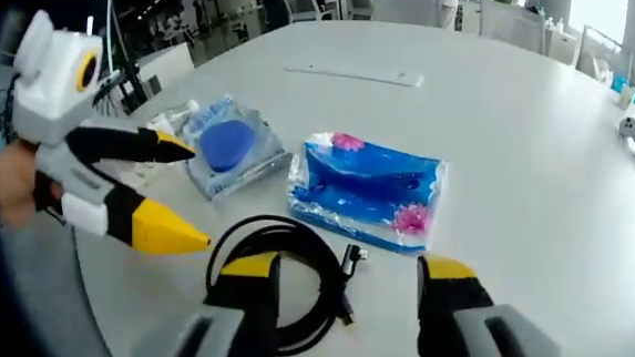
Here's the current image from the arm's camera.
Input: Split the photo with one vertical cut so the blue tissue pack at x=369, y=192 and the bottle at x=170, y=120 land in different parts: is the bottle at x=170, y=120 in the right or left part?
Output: left
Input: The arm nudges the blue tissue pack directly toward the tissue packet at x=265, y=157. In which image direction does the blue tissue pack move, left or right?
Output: left
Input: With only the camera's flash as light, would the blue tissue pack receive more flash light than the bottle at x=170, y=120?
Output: yes
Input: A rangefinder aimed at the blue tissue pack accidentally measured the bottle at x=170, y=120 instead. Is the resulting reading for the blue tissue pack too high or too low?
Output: too high
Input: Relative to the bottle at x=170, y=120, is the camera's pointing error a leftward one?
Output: no
